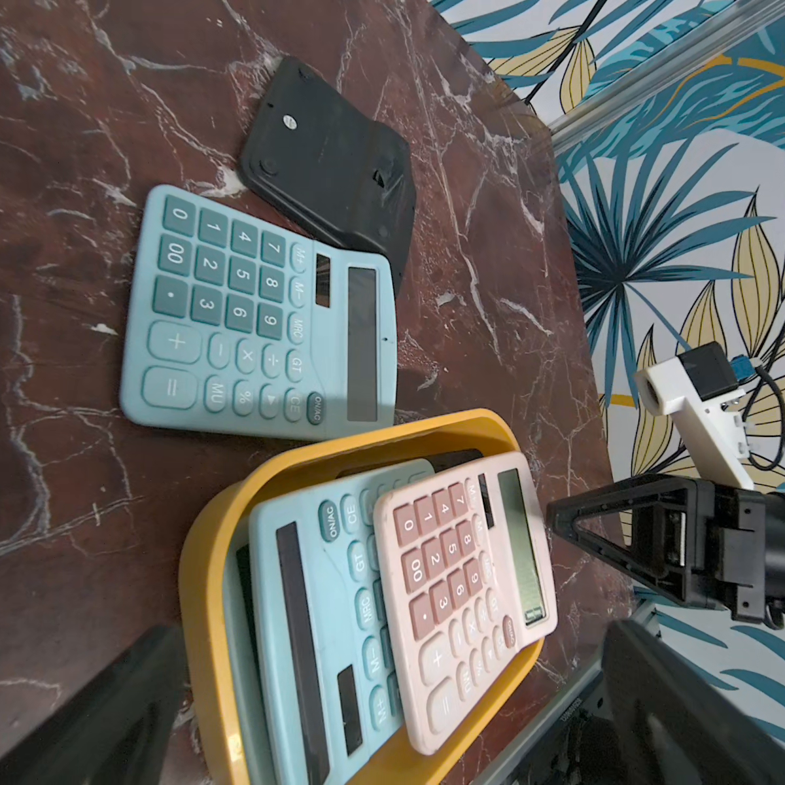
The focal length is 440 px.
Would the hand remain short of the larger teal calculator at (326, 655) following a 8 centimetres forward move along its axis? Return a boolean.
False

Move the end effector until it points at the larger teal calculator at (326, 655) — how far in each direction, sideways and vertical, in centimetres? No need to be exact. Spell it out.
Three centimetres left and ten centimetres down

